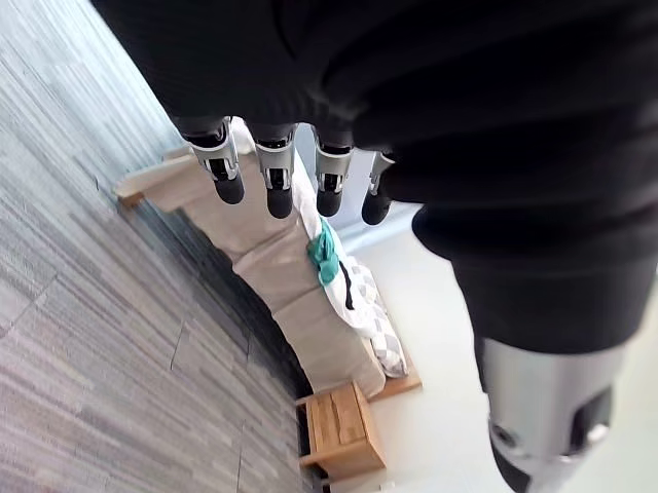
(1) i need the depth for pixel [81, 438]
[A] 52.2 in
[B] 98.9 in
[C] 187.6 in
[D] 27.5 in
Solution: D
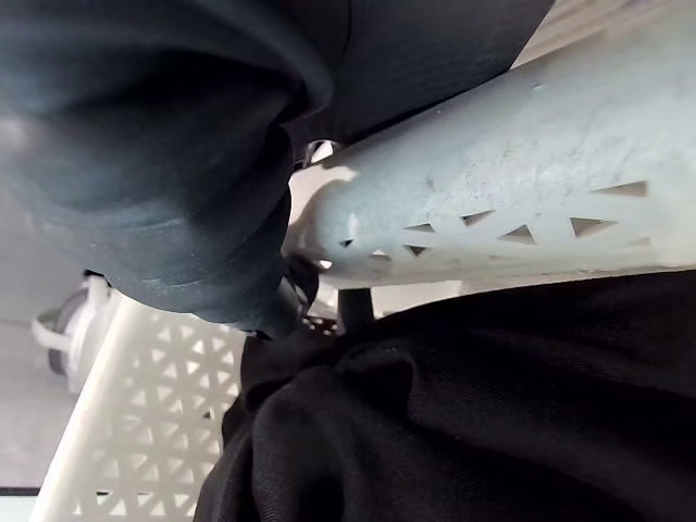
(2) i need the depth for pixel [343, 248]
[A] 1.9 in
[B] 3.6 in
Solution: B
